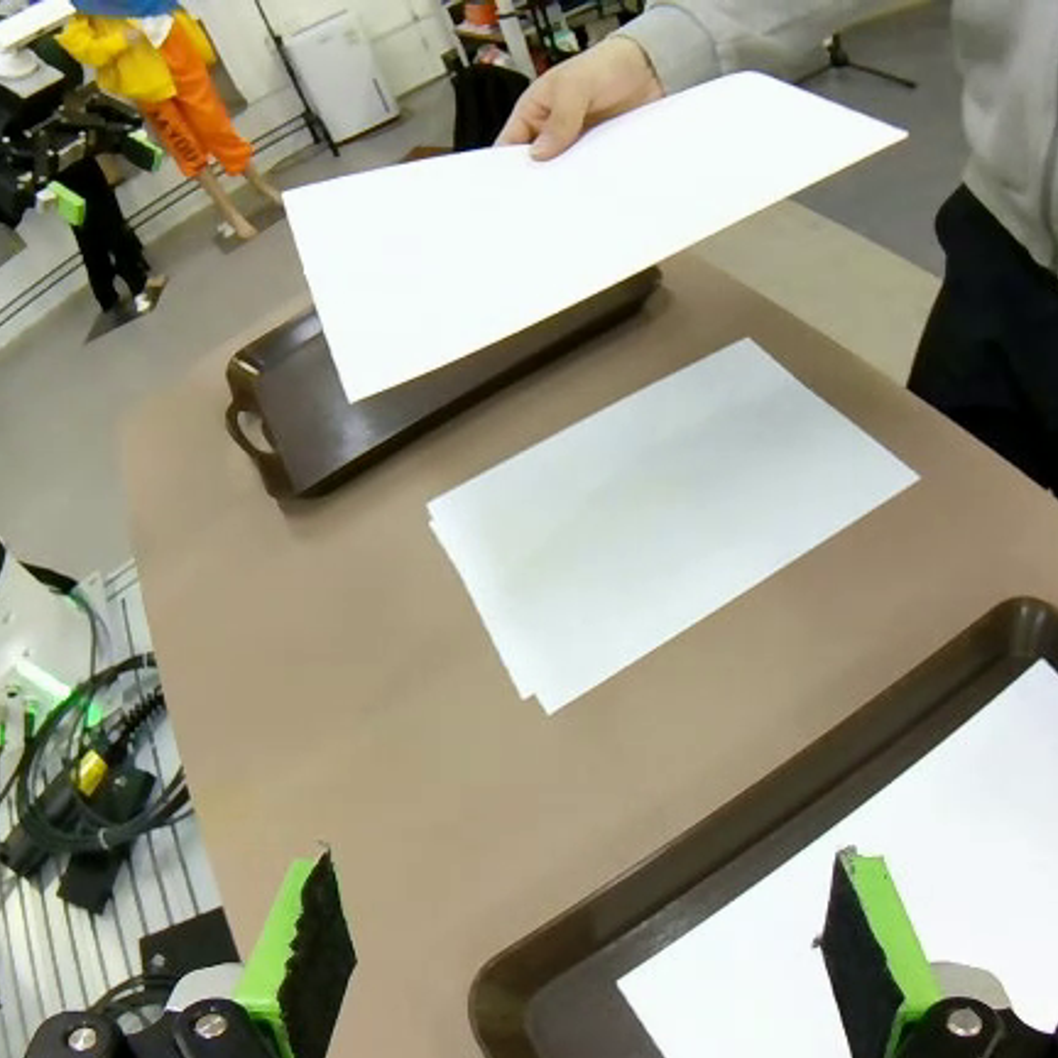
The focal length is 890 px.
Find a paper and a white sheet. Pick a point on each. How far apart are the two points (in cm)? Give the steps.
Paper: at (1054, 868), depth ≈ 39.6 cm
White sheet: at (623, 527), depth ≈ 61.3 cm
Difference across the image ≈ 28.6 cm
Depth difference = 61.3 − 39.6 = 21.7 cm
Straight-line distance = √(difference across the image² + depth difference²) = √(28.6² + 21.7²) = 35.9 cm
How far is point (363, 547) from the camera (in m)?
0.674
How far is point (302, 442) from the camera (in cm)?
77.5
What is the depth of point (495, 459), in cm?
68.9
